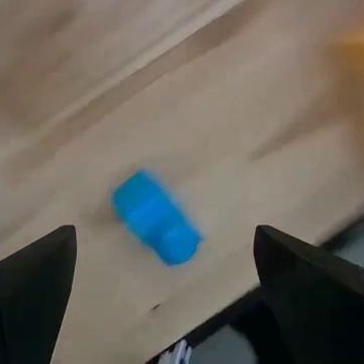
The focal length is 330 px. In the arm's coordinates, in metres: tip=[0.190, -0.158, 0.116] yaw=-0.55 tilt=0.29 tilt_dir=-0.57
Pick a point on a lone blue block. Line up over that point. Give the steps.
Lone blue block: pixel (157, 219)
Spot straight below the gripper: (99, 149)
Offset right in the picture ≈ 0.028 m
Offset up in the picture ≈ -0.038 m
Picture right, in the arm's axes = (cos(yaw), sin(yaw)) = (cos(-0.55), sin(-0.55)) = (0.853, -0.523)
Picture up, in the arm's axes = (-sin(yaw), cos(yaw)) = (0.523, 0.853)
Move = offset right × picture right + offset up × picture up = 0.028 × (0.853, -0.523) + (-0.038) × (0.523, 0.853) = (0.004, -0.047) m
Target = tip + move = (0.190, -0.158) + (0.004, -0.047) = (0.194, -0.205) m
Distance to move = √(0.004² + (-0.047)²) = 0.047 m
Lined up already (within 0.02 m)? 0.047 ≥ 0.02, so no
